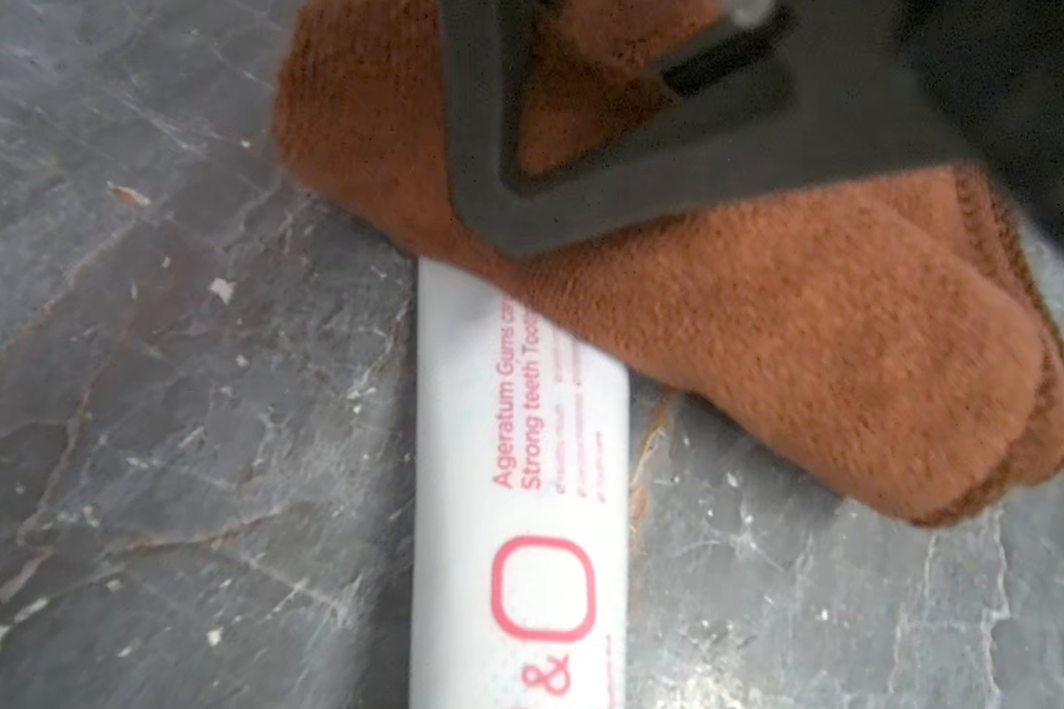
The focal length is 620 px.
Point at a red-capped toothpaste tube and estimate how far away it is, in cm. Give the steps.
Pixel: (520, 547)
Opposite edges: (411, 638), (623, 640)
Size in the image = sqrt((623 - 411)**2 + (640 - 638)**2) = 212 px
Actual size ~ 3.1 cm
Depth = focal length * actual size / size in the image = 620 * 3.1 / 212 = 9.1 cm
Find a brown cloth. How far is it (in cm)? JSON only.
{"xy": [842, 312], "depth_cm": 10.2}
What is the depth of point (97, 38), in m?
0.126
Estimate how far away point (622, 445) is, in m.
0.110
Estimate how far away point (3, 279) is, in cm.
10.7
